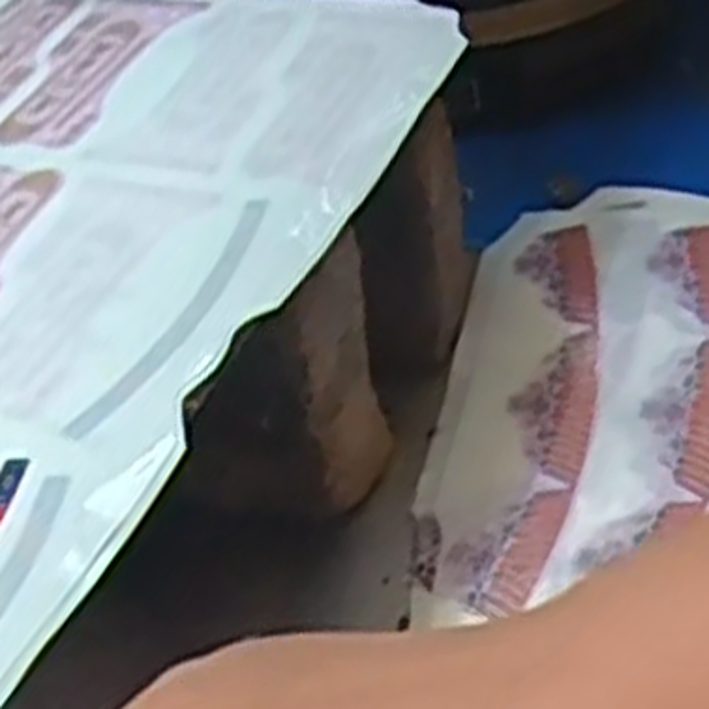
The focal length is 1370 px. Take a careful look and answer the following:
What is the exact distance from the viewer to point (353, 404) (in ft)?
1.61

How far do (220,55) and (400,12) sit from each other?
0.235ft

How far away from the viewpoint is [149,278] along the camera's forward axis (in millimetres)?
434

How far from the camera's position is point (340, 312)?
47.0 centimetres

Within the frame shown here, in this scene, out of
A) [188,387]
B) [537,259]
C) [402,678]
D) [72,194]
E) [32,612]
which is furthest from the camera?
[537,259]

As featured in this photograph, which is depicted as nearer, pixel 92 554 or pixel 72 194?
pixel 92 554

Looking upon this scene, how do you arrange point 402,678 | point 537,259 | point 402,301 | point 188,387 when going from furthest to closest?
point 537,259 > point 402,301 > point 188,387 > point 402,678

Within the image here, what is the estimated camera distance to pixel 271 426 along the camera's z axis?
0.49 meters

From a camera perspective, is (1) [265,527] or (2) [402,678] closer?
(2) [402,678]

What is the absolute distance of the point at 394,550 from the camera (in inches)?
20.27

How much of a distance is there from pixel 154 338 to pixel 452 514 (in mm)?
156

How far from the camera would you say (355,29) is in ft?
1.71

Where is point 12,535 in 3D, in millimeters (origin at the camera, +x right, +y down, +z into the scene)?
(-89, 47, 367)

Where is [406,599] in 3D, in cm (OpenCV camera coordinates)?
(1.9, 8.7, 49.4)

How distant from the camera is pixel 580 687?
20.9 cm

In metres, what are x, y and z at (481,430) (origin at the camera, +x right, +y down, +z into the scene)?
(0.051, 0.030, 0.548)

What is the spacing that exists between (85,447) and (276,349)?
8.9 centimetres

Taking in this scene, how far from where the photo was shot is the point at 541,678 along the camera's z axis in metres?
0.21

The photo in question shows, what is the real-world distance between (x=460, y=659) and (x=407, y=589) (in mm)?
282

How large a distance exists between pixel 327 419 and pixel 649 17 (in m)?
0.31

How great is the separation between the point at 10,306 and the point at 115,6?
0.19m

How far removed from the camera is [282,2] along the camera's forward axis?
54.8 cm
